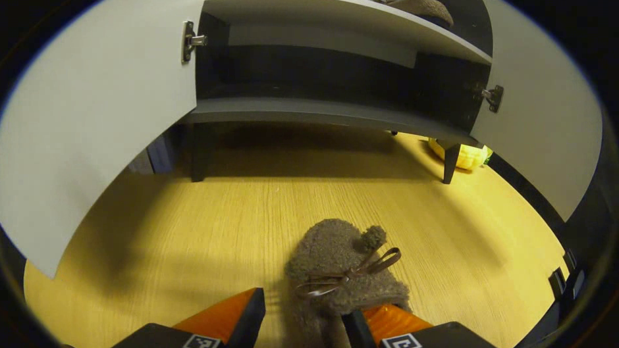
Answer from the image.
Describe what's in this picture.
A wide-angle gripper view shows a brown plush toy with a ribbon between orange-tipped gripper fingers, in front of an open, empty-looking dark cabinet with white doors on a light wood surface.
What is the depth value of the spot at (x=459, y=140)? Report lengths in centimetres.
approximately 29.1 centimetres
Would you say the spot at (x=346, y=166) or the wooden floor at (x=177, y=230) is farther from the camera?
the spot at (x=346, y=166)
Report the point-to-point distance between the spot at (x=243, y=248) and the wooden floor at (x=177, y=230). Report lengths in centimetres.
approximately 9.0 centimetres
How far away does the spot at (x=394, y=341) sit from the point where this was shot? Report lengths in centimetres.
approximately 5.7 centimetres
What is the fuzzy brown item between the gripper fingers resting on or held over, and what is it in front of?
It's over the light wood surface, in front of the open cabinet.
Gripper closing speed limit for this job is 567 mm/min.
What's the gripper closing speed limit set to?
It's set to 567 mm/min.
